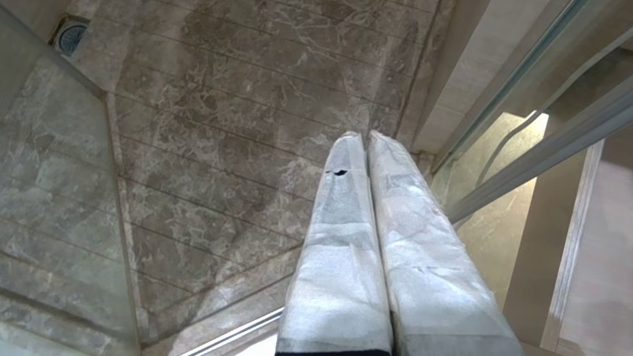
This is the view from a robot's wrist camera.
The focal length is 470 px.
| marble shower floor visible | yes |
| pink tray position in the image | no pink tray in view |
